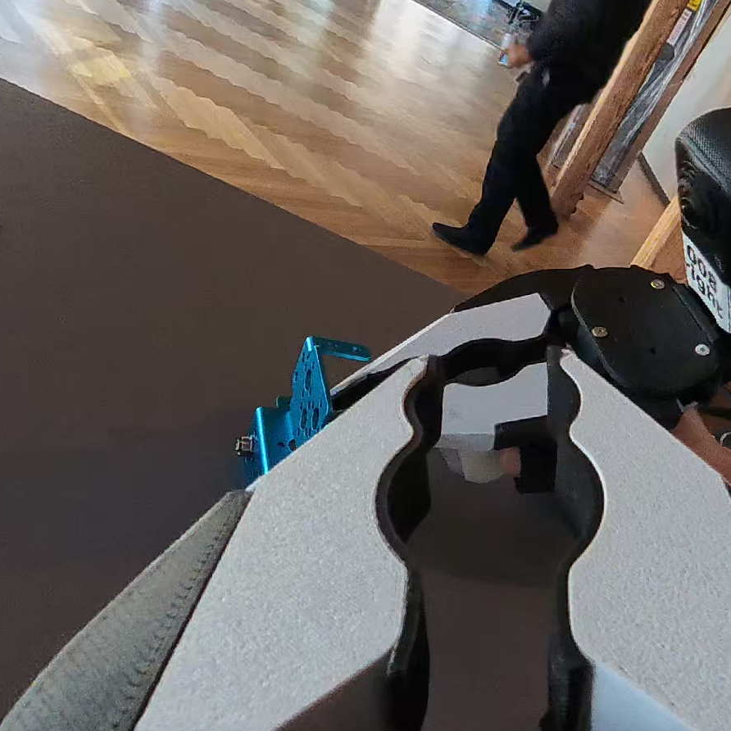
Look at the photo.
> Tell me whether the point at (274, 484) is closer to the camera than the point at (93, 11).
yes
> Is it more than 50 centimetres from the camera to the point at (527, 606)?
no
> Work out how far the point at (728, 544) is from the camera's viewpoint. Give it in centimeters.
around 7.5 centimetres
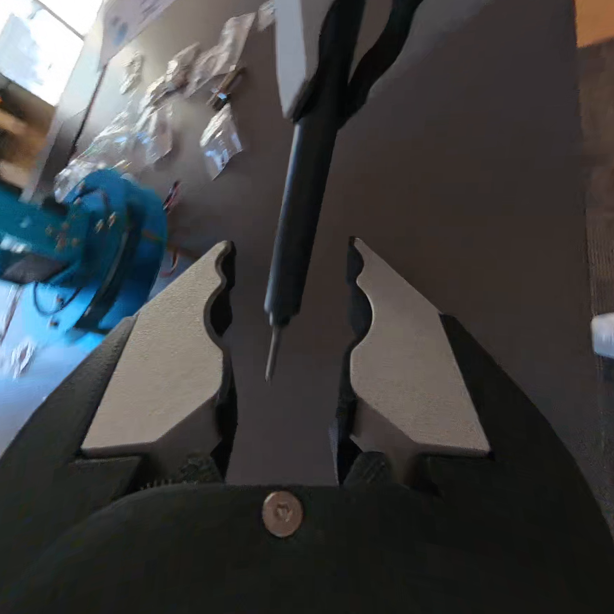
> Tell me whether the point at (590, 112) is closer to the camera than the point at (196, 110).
no
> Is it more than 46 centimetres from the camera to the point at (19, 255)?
no
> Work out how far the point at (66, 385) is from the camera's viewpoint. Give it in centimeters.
around 7.4 centimetres
